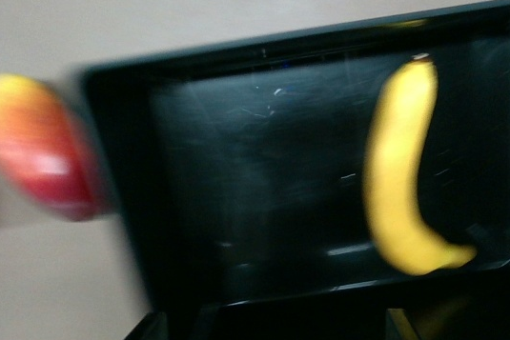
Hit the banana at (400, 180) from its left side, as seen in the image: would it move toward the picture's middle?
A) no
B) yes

A)

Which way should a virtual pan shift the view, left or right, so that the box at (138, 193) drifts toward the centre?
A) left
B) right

A)

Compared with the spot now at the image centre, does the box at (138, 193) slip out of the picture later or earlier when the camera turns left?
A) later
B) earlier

A)

